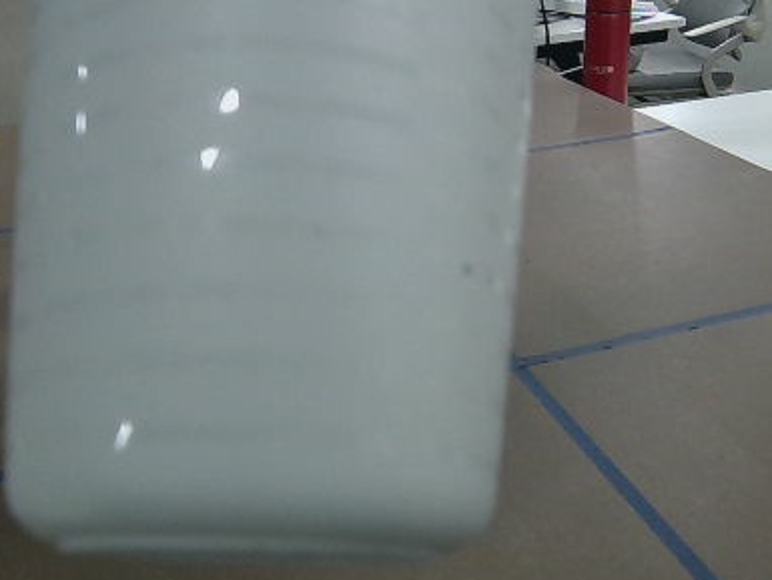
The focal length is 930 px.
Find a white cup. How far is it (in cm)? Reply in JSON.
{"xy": [279, 87], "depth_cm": 11.4}
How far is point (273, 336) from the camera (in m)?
0.108
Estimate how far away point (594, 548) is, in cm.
46.9
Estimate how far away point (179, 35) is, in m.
0.116
